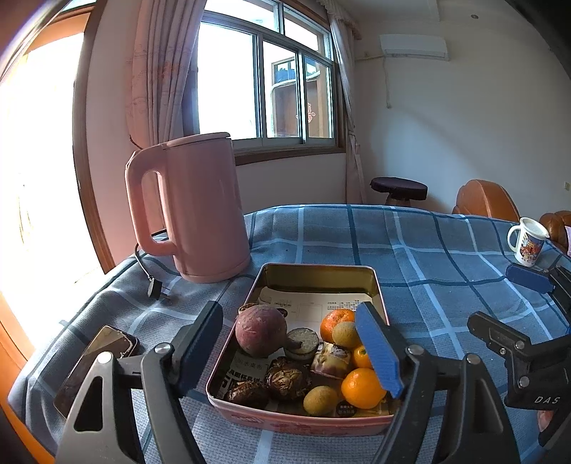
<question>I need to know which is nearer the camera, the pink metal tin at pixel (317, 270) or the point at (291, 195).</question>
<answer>That's the pink metal tin at pixel (317, 270).</answer>
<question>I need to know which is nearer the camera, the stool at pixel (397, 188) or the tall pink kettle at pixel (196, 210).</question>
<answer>That's the tall pink kettle.</answer>
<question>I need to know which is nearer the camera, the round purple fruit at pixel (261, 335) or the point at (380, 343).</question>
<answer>That's the point at (380, 343).</answer>
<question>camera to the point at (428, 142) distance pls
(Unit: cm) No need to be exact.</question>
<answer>Approximately 190cm.</answer>
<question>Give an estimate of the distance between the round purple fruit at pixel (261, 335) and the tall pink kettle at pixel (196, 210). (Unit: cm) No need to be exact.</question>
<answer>It's about 21cm.</answer>
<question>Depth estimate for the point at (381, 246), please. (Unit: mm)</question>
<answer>The point at (381, 246) sits about 394mm away.</answer>
